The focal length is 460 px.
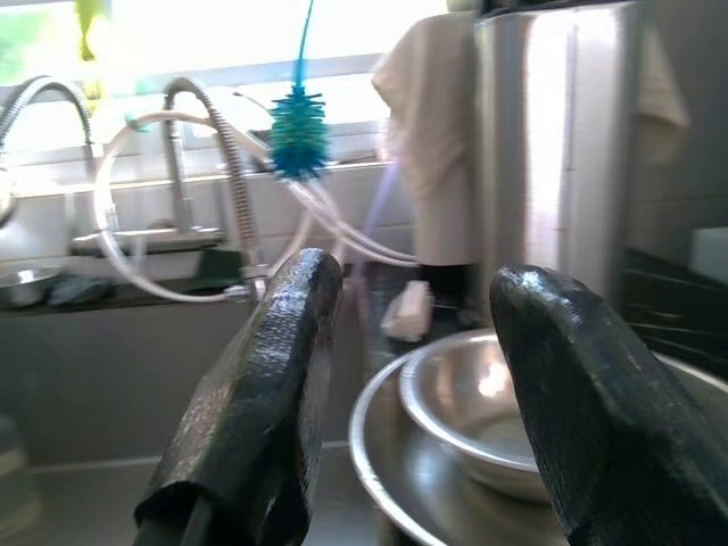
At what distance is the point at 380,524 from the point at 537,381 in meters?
0.16

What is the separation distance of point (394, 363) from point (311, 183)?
0.23 m

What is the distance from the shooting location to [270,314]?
0.07 metres

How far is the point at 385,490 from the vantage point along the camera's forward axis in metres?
0.18

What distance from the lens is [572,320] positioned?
69mm

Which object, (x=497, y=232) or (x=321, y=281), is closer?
(x=321, y=281)

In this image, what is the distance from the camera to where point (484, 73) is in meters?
0.33

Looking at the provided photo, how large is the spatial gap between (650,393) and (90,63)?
0.64 metres

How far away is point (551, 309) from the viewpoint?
0.07 meters

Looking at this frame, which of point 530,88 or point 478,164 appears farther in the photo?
point 478,164

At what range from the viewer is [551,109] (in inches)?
11.79

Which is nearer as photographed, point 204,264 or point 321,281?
point 321,281

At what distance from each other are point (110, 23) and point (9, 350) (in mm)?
417

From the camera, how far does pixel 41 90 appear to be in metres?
0.43

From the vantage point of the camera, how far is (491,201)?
339mm

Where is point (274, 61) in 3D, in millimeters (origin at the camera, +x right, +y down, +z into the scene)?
(-109, -257, 562)

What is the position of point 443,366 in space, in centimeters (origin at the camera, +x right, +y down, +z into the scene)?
(4.7, 5.8, 25.8)

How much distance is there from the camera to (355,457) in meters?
0.19

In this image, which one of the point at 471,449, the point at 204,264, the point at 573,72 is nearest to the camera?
the point at 471,449

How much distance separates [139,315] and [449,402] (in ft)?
1.42

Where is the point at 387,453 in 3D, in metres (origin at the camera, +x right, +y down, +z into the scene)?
(0.012, 0.089, 0.213)

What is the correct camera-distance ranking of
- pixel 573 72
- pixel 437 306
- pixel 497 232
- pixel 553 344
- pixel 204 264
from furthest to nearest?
pixel 204 264, pixel 437 306, pixel 497 232, pixel 573 72, pixel 553 344

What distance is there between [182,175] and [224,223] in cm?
7.3
